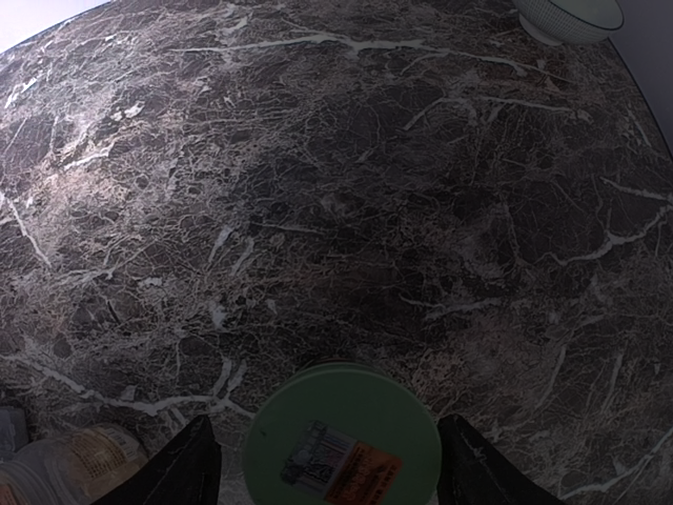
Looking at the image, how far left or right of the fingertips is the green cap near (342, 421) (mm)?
right: 4
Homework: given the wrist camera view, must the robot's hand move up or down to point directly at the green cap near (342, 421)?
up
